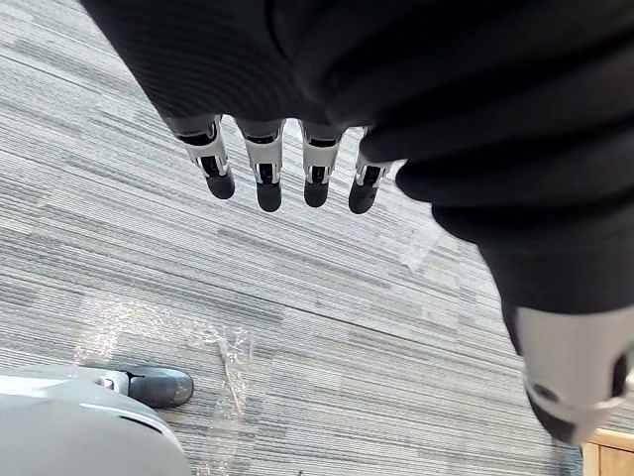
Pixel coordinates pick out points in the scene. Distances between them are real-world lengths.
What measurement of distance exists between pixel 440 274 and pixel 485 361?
25.7 centimetres

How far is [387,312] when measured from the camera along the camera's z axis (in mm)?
712

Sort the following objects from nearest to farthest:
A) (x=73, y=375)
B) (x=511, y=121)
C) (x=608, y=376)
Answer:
1. (x=511, y=121)
2. (x=608, y=376)
3. (x=73, y=375)

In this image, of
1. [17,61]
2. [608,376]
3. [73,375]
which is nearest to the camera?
[608,376]

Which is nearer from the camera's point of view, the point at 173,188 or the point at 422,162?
the point at 422,162

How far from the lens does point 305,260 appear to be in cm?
66.7

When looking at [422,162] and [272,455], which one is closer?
[422,162]

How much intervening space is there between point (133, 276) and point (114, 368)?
0.513 feet

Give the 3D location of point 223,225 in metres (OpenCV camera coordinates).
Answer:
(-0.210, -0.046, 0.619)

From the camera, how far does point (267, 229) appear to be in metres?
0.651

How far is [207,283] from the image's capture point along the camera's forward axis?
0.585 metres

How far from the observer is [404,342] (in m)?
0.713

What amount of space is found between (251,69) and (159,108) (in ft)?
0.140

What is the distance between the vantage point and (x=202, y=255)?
593 mm

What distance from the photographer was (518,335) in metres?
0.081

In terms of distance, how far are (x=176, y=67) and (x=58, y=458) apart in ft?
0.857

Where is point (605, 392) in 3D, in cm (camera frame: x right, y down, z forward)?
(7.5, 3.9, 7.9)

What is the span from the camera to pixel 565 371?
79mm

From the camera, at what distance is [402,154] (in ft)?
0.198

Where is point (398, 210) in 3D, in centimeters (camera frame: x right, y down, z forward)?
(19.4, -9.7, 78.6)

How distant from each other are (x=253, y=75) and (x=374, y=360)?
68.6 cm

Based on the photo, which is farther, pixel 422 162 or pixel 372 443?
pixel 372 443
